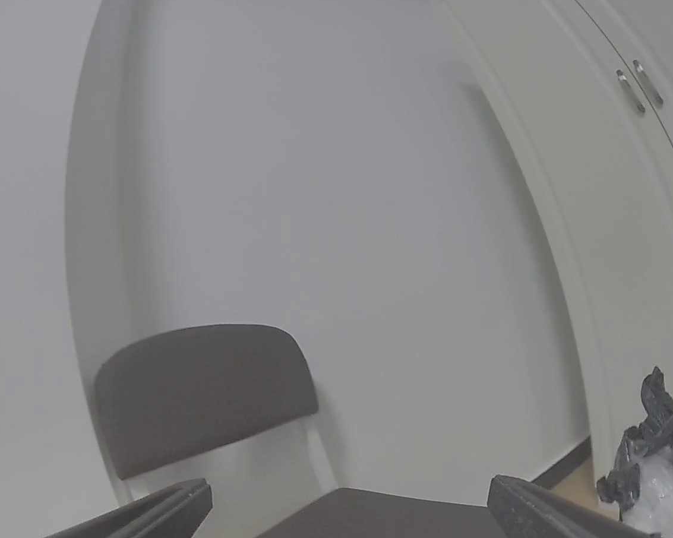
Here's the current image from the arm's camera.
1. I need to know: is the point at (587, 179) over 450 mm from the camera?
Yep
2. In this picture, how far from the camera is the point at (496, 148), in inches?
Approximately 43.6 in
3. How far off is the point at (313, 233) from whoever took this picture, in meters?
Approximately 0.804 m
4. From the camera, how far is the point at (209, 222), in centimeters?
Approximately 74.5 cm
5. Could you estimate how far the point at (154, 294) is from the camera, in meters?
Approximately 0.663 m
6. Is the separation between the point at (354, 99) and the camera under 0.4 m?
Nope
